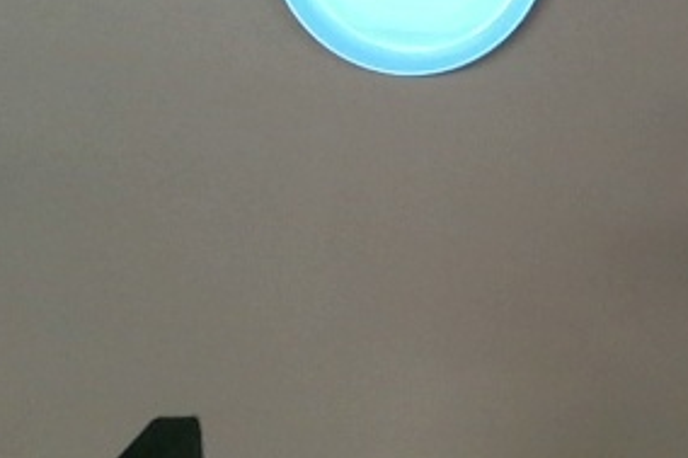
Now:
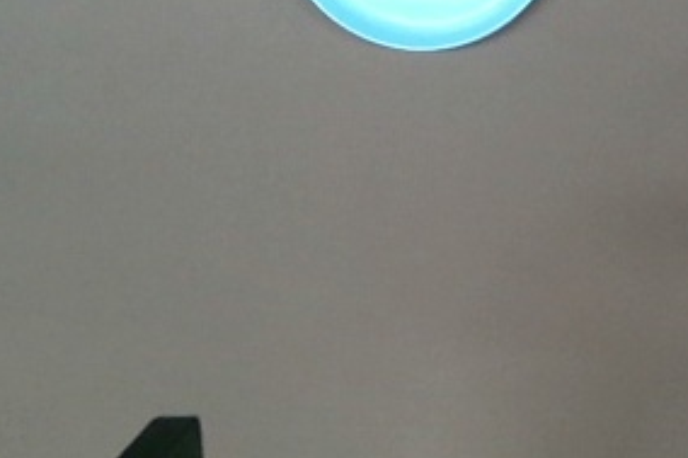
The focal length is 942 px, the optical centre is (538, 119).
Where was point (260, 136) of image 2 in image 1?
[247, 156]
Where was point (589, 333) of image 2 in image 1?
[564, 356]
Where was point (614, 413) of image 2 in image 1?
[586, 437]
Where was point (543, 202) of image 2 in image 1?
[522, 226]
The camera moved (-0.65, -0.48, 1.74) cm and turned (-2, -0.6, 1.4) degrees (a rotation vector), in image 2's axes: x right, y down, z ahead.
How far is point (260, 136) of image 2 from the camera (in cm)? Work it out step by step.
Match in image 1: (247, 156)
Lens distortion: small
With the camera's turn undone = (247, 156) rotated by (2, 0.6, -1.4) degrees = (259, 130)
Shift in y = 130 - 136 = -6 px, too small to triangulate
Estimated depth ≈ 63.5 cm
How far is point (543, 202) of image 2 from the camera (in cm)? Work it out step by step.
Match in image 1: (522, 226)
Lens distortion: small
With the camera's turn undone = (522, 226) rotated by (2, 0.6, -1.4) degrees = (534, 193)
Shift in x = 534 - 543 = -9 px, too small to triangulate
Estimated depth ≈ 63.8 cm
